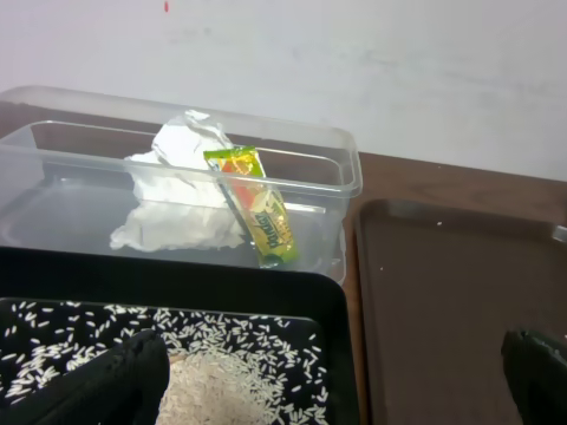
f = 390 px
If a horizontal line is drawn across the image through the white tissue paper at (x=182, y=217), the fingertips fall below it.
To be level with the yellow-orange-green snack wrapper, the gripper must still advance 8 inches.
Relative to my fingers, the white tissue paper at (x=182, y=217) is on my left.
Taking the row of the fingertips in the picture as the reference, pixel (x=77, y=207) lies above it.
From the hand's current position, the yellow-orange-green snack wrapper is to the left.
